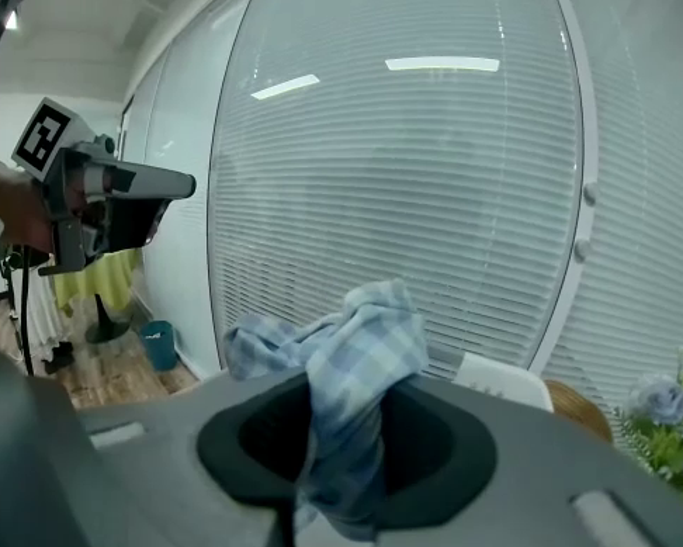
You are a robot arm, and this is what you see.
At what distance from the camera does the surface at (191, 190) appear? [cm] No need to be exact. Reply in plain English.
17 centimetres from the camera.

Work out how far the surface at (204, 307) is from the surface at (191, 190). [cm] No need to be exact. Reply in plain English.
Around 89 centimetres.

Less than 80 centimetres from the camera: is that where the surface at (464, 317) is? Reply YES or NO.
YES.

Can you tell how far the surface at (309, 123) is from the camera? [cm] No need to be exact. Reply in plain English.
48 centimetres.

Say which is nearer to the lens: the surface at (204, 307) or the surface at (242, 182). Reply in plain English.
The surface at (242, 182), it seems.

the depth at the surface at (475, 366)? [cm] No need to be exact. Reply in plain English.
I'd estimate 20 centimetres.

